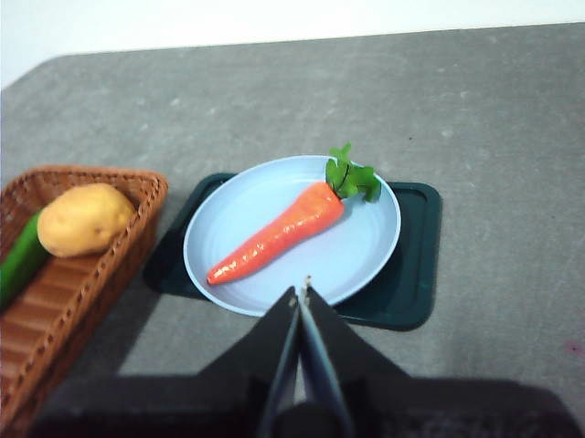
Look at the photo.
From the lens, the surface at <360, 373> is about 80 mm away.
From the viewpoint of this photo, the surface at <515, 368> is 285 mm away.
Behind the surface at <156, 405>, at a greater camera distance, sits the surface at <400, 352>, by 255 mm.
